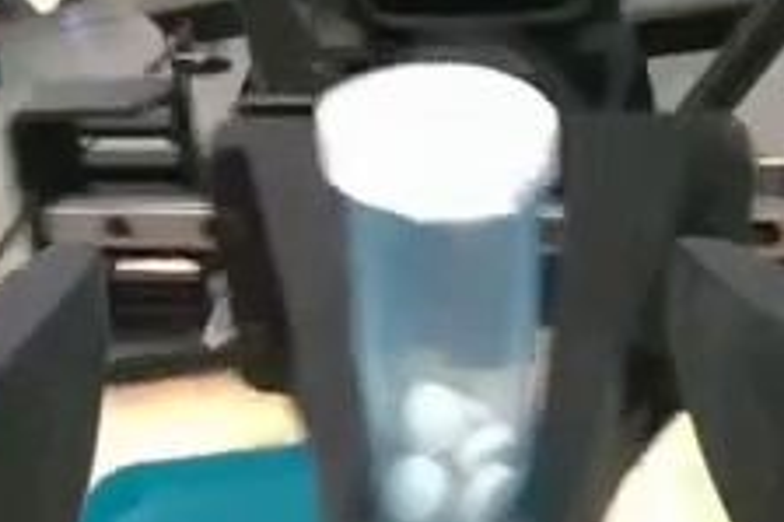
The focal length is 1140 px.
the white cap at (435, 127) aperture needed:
1.1 inches
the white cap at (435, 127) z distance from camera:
5.3 inches
